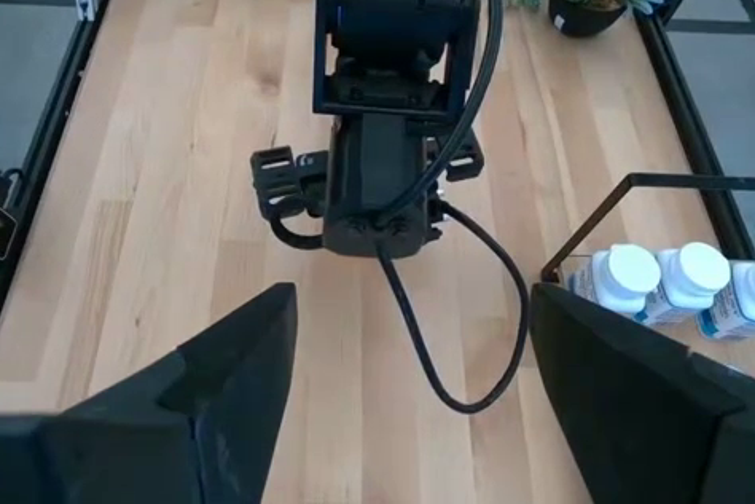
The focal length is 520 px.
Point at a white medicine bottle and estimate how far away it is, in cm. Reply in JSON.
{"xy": [615, 279], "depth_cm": 38.3}
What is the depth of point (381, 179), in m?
0.269
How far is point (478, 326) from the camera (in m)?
0.490
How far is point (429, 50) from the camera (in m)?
0.268
